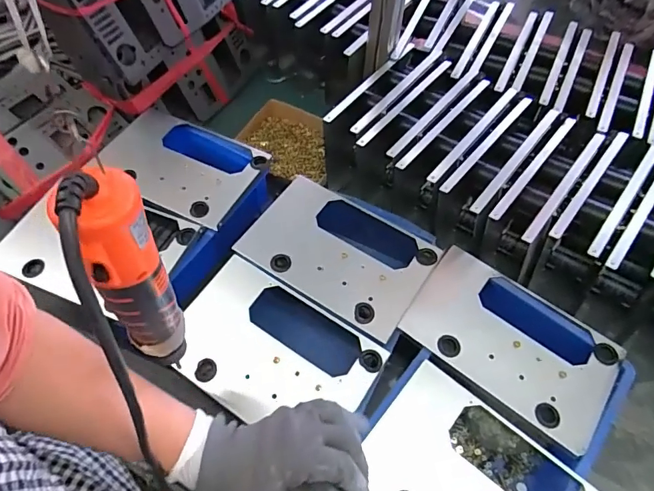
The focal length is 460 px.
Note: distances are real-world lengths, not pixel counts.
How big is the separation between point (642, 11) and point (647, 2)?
1.5 cm

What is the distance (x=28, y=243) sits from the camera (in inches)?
25.18

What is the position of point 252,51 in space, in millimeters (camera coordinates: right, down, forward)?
(-152, -395, 926)

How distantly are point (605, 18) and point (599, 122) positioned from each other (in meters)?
0.465

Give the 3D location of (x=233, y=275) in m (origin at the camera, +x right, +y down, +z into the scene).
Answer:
(-0.114, 0.037, 0.554)

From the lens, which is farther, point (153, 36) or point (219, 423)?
point (153, 36)

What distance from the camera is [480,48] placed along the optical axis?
2.358 ft

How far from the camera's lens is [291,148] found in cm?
76.9

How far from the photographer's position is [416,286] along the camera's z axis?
549mm

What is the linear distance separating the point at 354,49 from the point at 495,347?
1.593 ft

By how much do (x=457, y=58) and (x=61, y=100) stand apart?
0.637 meters

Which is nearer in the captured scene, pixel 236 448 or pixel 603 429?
pixel 236 448

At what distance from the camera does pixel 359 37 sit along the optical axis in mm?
722

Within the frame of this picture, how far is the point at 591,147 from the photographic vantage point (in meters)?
0.603

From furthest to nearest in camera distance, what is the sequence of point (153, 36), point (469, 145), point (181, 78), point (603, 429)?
1. point (181, 78)
2. point (153, 36)
3. point (469, 145)
4. point (603, 429)

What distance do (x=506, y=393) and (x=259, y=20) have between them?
0.741 metres

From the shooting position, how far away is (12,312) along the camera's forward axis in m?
0.320

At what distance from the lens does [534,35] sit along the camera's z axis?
0.723 meters

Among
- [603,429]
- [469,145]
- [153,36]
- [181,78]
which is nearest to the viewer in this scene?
[603,429]

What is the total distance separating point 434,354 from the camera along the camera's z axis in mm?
509

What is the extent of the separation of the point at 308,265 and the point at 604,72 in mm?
543

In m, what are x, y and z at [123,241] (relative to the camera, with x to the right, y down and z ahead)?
(-0.102, -0.002, 0.228)

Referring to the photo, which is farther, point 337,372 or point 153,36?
point 153,36
